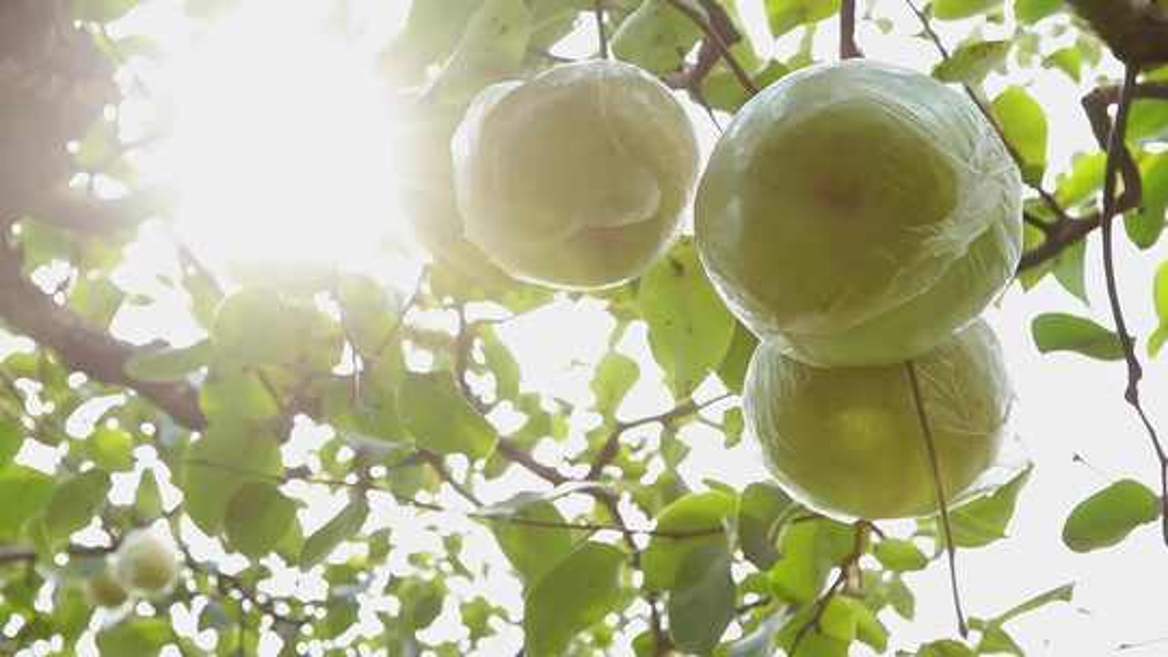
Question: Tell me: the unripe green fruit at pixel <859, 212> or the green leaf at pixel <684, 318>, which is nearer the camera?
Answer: the unripe green fruit

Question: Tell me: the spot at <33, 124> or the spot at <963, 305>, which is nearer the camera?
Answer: the spot at <963, 305>

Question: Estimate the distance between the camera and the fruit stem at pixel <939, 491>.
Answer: approx. 20.3 inches

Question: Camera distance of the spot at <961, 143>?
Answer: approx. 18.9 inches

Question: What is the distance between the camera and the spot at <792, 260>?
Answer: approx. 18.3 inches

